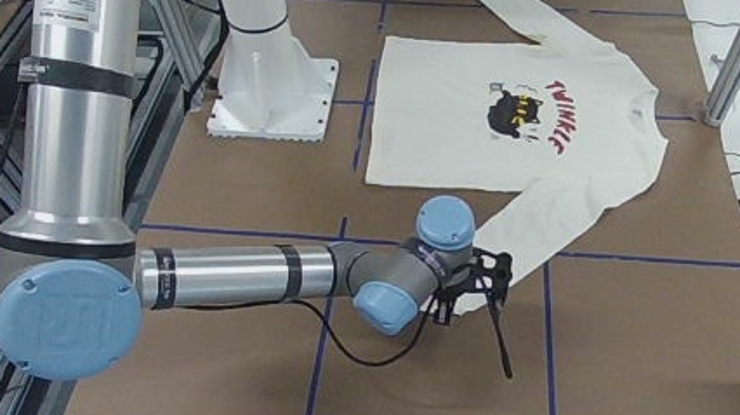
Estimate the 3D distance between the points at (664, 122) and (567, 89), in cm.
23.5
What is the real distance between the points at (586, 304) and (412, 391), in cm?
36.1
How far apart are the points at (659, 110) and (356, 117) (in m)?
0.696
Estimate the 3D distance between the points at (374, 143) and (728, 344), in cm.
81.2
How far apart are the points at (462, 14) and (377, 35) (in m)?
0.242
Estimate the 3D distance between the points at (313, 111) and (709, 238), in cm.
88.4
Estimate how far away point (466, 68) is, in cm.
156.2
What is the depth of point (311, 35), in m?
1.633
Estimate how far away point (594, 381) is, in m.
1.089
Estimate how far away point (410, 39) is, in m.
1.632
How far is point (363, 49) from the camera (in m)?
1.598
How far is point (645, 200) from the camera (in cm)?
131.8
